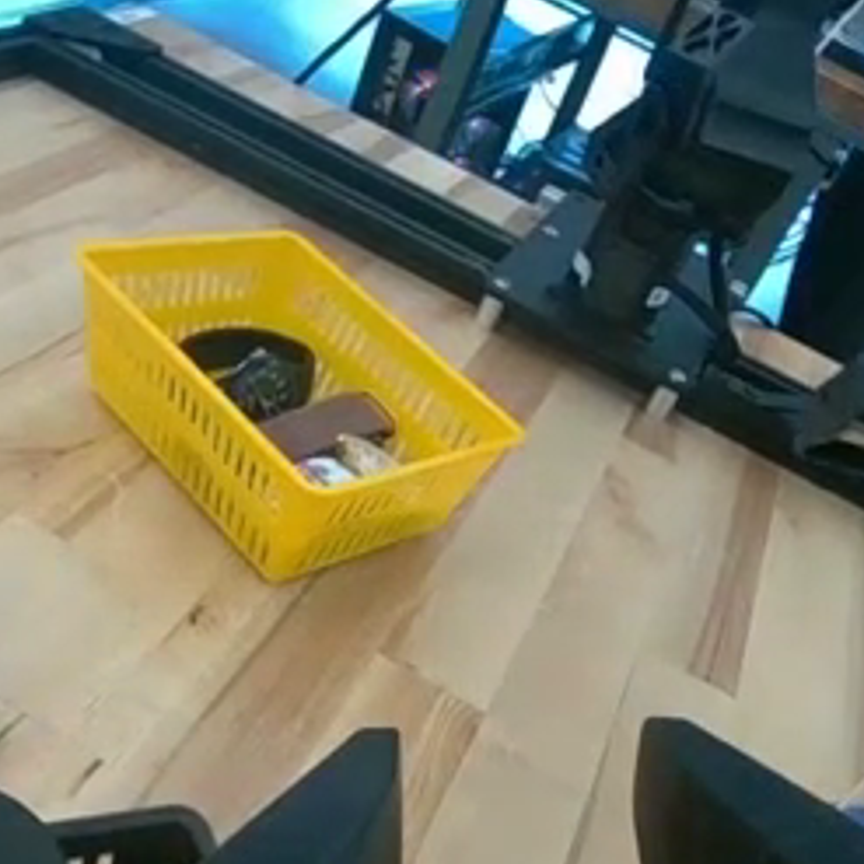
Q: What is the depth value of the yellow basket?
A: 46.3 cm
Q: Planning a pinch grasp on the yellow basket: how wide is it?
A: 16.3 cm
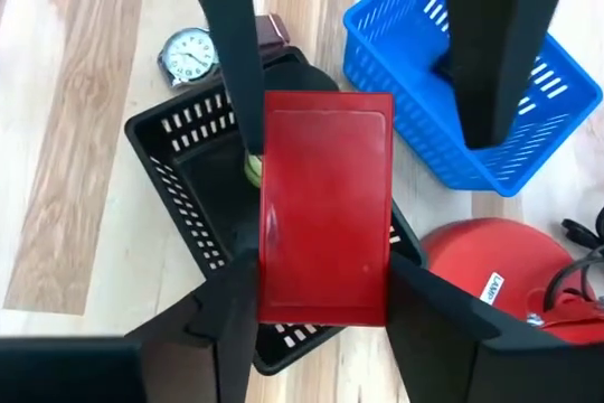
Q: What is the depth value of the red block?
A: 9.5 cm
Q: Planning a pinch grasp on the red block: how wide is it?
A: 3.4 cm
